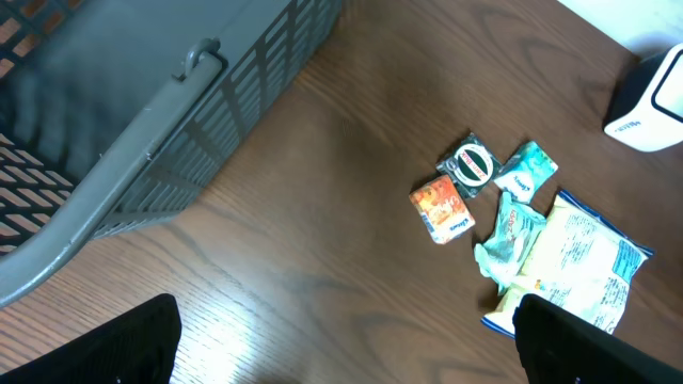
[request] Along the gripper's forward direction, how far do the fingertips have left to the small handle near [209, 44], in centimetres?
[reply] around 10.2 centimetres
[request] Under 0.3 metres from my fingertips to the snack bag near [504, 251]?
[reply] no
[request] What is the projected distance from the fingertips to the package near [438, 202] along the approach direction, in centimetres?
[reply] around 31.1 centimetres
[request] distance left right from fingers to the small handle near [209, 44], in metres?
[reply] 0.061 metres left
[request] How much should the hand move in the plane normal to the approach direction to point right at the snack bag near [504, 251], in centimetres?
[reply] 20.2 centimetres right / 18.7 centimetres down
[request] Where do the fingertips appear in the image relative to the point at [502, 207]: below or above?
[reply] below
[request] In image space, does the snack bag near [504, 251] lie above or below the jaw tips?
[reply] above
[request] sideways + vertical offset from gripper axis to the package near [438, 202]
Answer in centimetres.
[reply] 11.6 centimetres right / 12.8 centimetres down
